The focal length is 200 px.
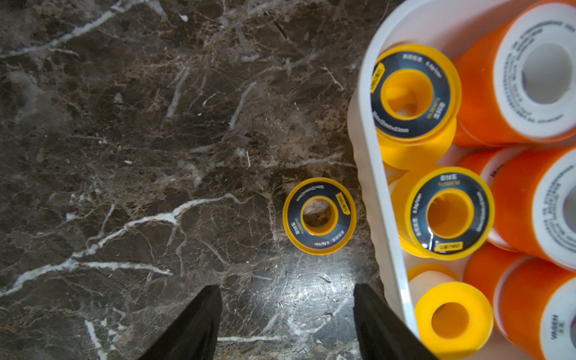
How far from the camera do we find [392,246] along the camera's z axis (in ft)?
0.35

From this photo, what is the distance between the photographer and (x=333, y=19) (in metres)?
0.16

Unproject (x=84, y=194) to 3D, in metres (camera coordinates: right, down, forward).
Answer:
(-0.175, 0.012, 0.175)

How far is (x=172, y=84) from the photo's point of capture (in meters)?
0.17

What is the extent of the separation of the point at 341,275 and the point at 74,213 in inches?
9.36

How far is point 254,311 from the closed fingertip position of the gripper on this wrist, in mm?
105

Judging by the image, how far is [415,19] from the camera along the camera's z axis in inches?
4.17

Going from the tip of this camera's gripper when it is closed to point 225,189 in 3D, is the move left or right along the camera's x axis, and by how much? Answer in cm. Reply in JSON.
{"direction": "left", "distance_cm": 5.1}

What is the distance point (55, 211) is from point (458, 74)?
0.32m

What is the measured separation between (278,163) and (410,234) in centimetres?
10.4

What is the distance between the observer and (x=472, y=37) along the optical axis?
135mm

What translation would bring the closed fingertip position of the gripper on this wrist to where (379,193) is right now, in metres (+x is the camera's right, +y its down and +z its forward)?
(0.048, -0.044, 0.009)

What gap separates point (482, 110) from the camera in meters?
0.12

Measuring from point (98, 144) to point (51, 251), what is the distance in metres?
0.10

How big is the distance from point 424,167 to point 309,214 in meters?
0.09

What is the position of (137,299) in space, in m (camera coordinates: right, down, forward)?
(-0.132, 0.100, 0.179)

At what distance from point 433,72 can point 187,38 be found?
0.18m

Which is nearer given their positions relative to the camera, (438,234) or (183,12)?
(438,234)

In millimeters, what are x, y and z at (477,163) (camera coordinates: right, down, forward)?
(142, -11, 149)

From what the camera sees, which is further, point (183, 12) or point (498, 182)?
point (183, 12)

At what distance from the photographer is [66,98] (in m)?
0.17

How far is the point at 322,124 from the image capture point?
0.17 m

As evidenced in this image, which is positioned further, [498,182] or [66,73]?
[66,73]

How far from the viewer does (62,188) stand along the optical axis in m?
0.17

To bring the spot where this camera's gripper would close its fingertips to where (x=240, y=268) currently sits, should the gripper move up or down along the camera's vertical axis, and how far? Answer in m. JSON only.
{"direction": "down", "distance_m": 0.022}
